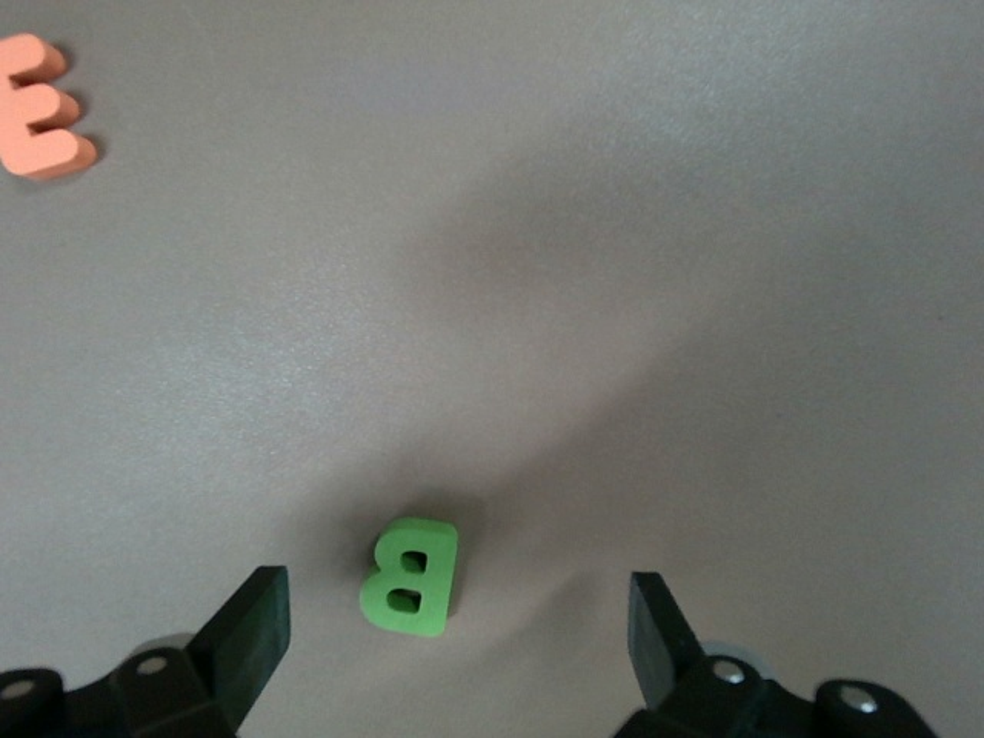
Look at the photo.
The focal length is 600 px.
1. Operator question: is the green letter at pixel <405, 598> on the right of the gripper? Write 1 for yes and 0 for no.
0
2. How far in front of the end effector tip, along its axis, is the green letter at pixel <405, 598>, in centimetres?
0.6
